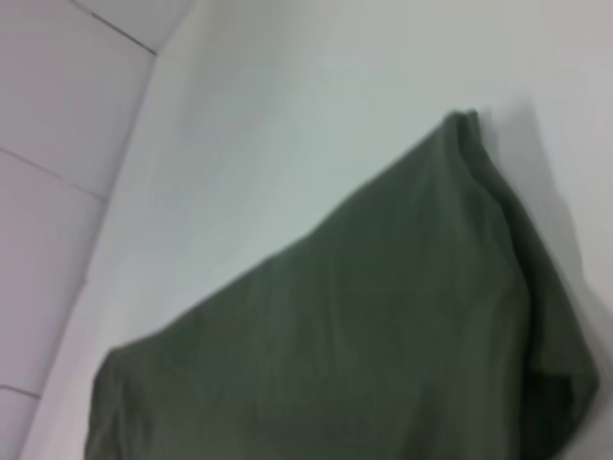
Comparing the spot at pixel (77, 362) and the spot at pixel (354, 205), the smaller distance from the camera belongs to the spot at pixel (354, 205).
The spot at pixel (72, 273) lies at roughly 1059 millimeters from the camera.
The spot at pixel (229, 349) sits 447 millimeters from the camera.
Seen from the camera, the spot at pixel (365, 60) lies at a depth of 476 millimeters.
